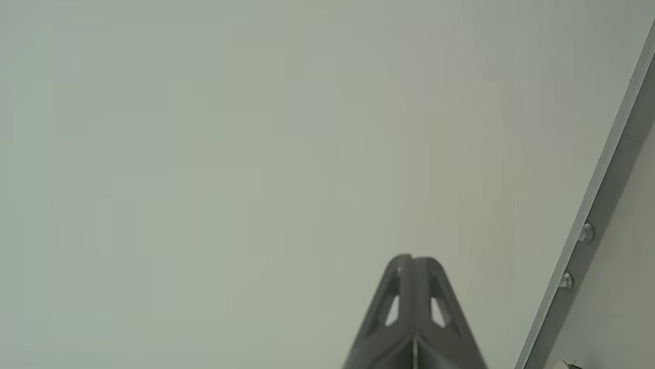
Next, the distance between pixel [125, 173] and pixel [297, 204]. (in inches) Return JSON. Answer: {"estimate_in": 9.4}
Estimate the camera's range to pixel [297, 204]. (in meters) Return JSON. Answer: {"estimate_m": 0.692}
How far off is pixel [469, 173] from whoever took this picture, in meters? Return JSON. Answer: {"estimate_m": 0.661}
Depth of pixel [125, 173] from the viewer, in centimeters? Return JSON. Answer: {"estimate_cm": 66.5}
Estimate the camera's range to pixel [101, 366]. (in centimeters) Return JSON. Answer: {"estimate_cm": 81.8}
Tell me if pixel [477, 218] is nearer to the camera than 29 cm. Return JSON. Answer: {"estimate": false}
